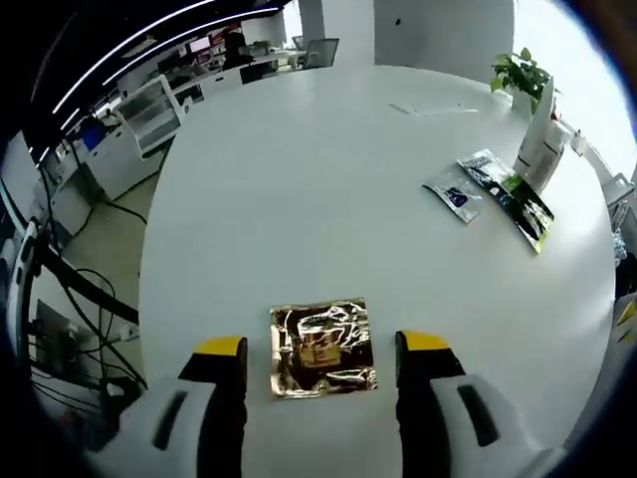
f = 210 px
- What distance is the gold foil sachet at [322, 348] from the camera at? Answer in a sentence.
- The depth at the gold foil sachet at [322, 348] is 11.8 cm.
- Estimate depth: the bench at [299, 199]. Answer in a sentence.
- Relative to the camera, the bench at [299, 199] sits at a depth of 19.5 cm.
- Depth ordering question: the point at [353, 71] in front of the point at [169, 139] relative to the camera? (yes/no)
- Yes.
